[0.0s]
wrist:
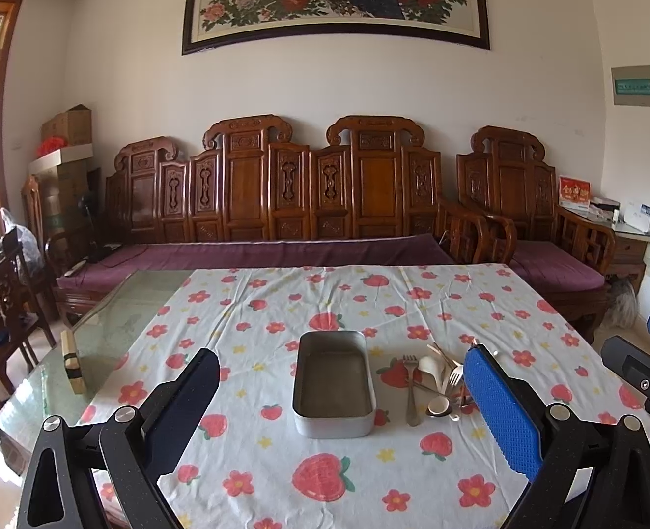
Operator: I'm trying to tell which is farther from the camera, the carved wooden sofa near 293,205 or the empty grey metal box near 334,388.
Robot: The carved wooden sofa, I'd say.
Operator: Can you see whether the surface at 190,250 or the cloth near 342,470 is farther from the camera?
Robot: My answer is the surface at 190,250.
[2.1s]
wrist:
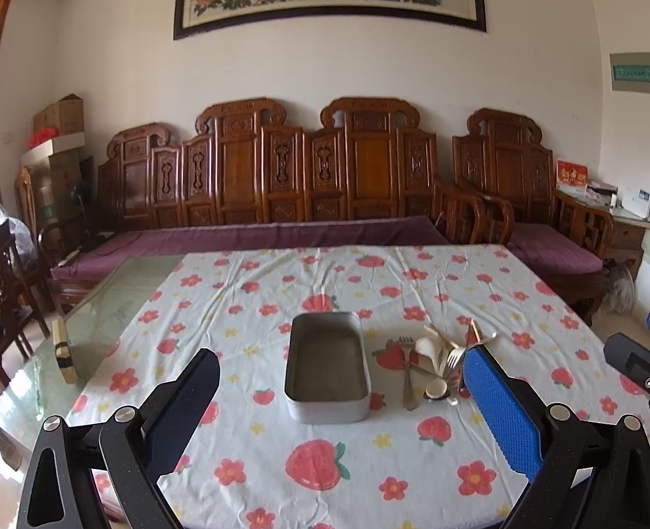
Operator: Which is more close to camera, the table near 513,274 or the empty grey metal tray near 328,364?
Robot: That would be the empty grey metal tray.
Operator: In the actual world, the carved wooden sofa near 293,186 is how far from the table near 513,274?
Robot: 113.7 centimeters or so.
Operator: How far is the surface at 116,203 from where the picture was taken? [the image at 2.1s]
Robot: About 158.4 centimeters from the camera.
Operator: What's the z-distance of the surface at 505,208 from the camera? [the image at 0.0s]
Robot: That's 148.1 centimeters.
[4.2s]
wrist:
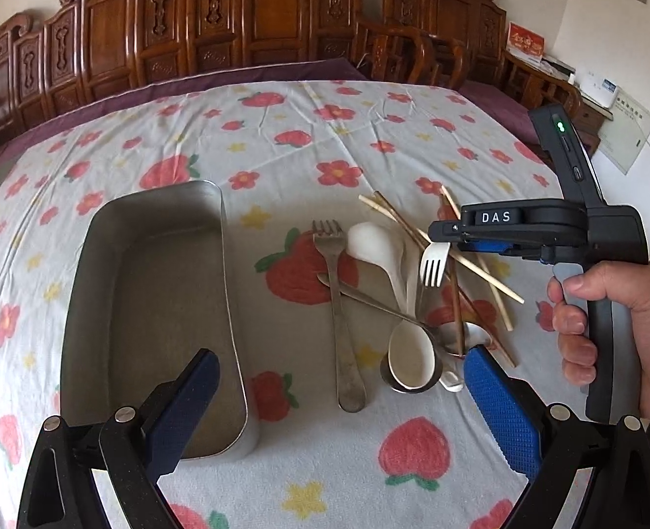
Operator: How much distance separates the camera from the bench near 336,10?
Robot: I'd estimate 89.9 centimeters.
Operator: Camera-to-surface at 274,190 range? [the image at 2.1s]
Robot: It's about 153.2 centimeters away.
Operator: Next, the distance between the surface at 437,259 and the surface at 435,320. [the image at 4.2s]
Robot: I get 5.0 centimeters.
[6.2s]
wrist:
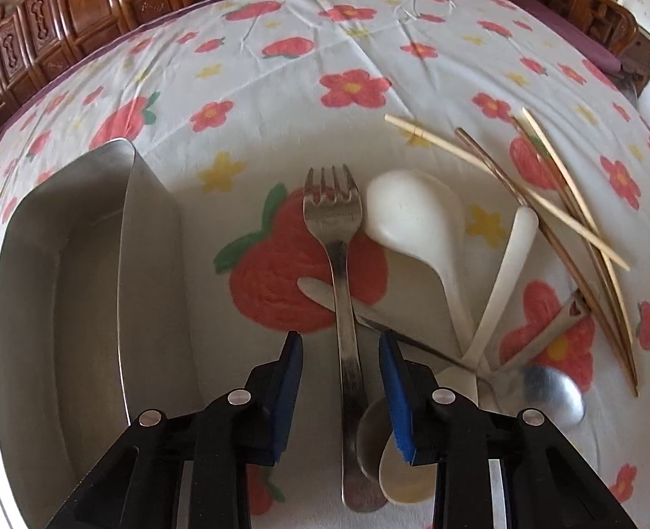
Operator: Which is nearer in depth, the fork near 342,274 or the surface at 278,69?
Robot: Going with the fork near 342,274.
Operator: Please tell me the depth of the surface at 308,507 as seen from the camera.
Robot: Depth: 10.0 centimeters.
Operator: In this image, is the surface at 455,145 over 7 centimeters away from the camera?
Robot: Yes
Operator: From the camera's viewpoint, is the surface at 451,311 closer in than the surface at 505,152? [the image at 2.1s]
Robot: Yes
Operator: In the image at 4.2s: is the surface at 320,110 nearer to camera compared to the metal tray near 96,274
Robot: No
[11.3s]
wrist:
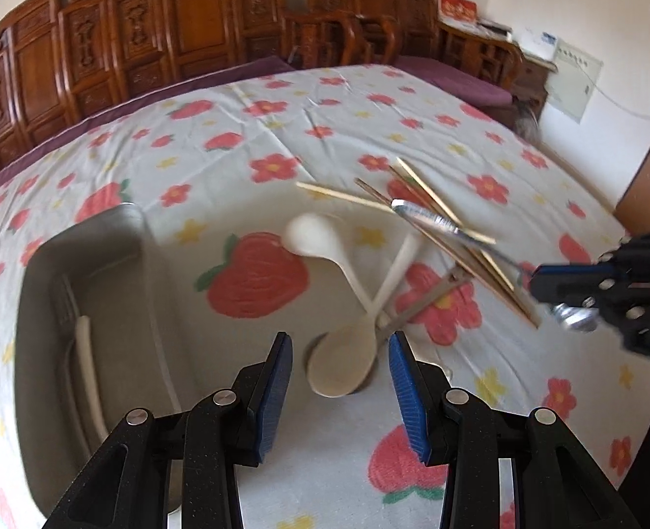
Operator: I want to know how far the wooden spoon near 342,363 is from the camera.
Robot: 18.0 centimeters.
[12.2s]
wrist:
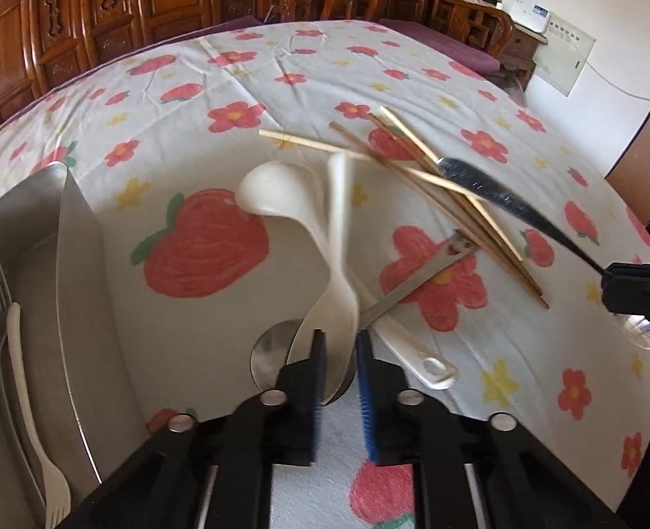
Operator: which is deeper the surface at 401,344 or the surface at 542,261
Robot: The farther one is the surface at 542,261.
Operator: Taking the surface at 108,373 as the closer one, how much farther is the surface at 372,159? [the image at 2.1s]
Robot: By about 101.7 centimeters.
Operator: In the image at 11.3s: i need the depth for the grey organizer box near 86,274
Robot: That's 20.5 centimeters.
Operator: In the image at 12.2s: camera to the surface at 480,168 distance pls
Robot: It's 23.1 centimeters away.
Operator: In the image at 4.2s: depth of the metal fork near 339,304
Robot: Around 23.2 centimeters.
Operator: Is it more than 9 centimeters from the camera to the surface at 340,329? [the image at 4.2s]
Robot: Yes
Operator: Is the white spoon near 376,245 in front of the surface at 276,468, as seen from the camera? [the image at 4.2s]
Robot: No
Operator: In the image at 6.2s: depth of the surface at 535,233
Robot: Close to 13.2 centimeters.
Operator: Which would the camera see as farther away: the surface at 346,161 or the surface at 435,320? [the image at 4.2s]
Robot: The surface at 346,161 is the farther one.
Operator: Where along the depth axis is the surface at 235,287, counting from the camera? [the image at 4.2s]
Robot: It's about 23.0 centimeters away.
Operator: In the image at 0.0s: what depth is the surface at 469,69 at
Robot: Roughly 130.7 centimeters from the viewpoint.
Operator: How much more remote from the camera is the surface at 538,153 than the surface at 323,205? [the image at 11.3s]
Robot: 11.9 centimeters more distance.
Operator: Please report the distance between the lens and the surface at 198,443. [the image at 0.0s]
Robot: 37.9 centimeters, roughly.
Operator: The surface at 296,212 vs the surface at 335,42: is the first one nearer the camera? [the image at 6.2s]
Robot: Yes
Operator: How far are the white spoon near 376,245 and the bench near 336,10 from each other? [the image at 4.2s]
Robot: Somewhere around 120.0 centimeters.
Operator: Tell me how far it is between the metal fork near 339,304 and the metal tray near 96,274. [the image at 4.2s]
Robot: roughly 20.2 centimeters
